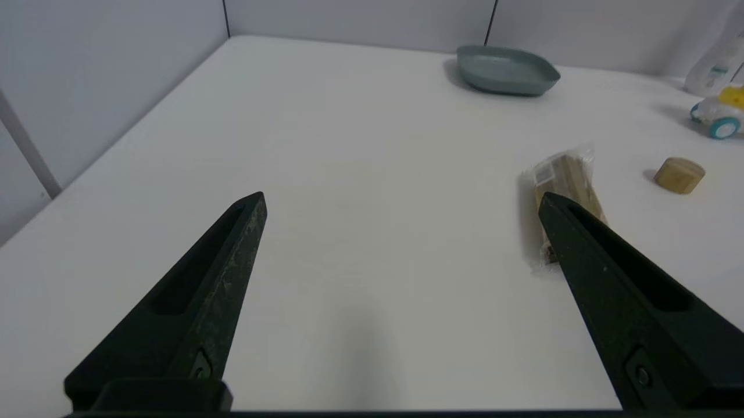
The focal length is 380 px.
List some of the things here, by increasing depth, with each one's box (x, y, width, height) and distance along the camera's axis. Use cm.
clear plastic snack package: [528, 144, 79, 122], 29.1 cm
small wooden cylinder: [654, 157, 51, 37], 33.6 cm
toy car: [690, 87, 54, 52], 42.2 cm
clear plastic bottle: [685, 7, 59, 90], 51.2 cm
gray-green bowl: [457, 45, 103, 51], 53.4 cm

